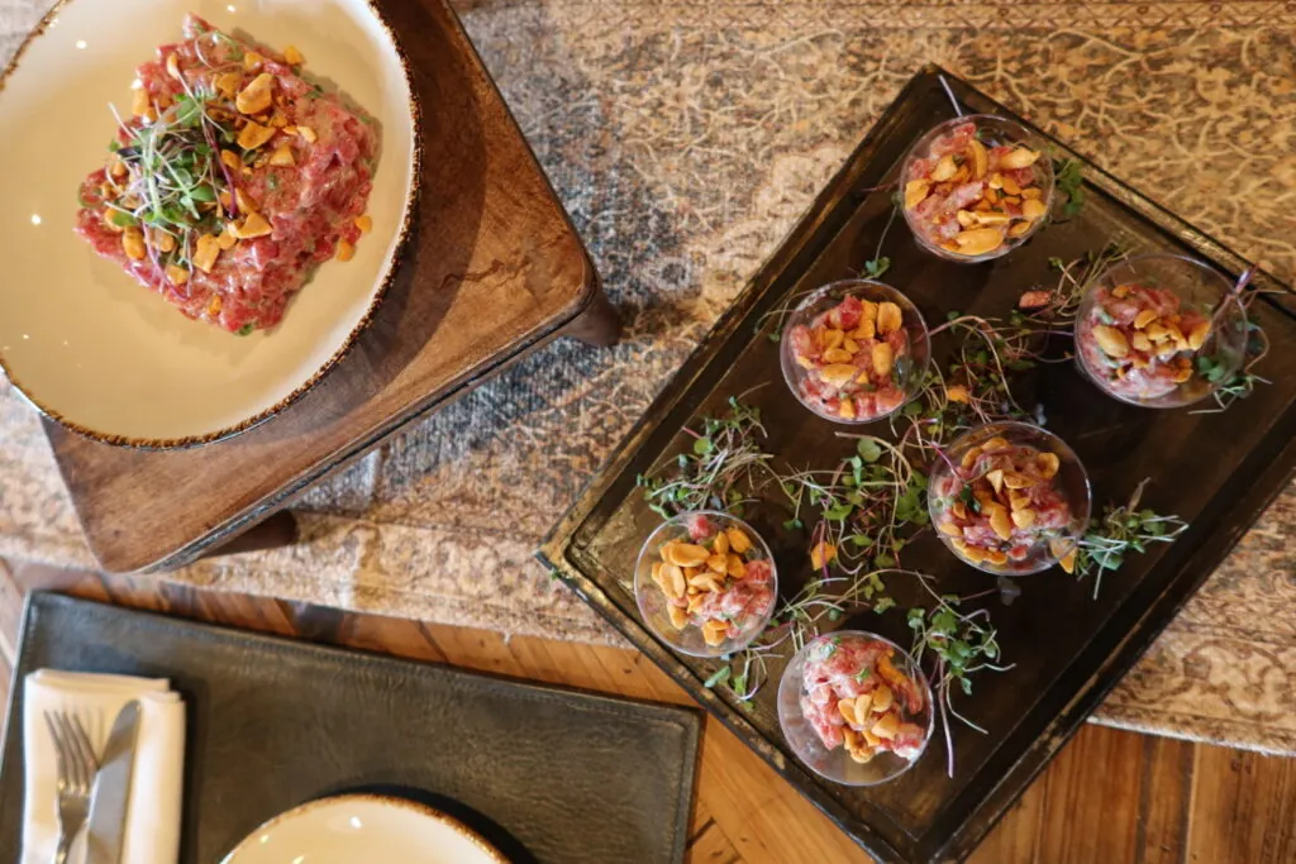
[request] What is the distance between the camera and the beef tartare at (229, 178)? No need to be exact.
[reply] About 356 millimeters.
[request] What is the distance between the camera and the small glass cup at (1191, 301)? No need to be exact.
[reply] About 363 millimeters.
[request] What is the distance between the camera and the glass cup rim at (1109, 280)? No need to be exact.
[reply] About 365 millimeters.
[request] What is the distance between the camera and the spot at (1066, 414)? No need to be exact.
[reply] About 383 millimeters.
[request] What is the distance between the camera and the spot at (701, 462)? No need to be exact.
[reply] About 388 millimeters.
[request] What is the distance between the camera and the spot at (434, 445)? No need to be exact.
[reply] About 485 millimeters.
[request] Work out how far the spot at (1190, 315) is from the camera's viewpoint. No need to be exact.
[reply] About 354 millimeters.
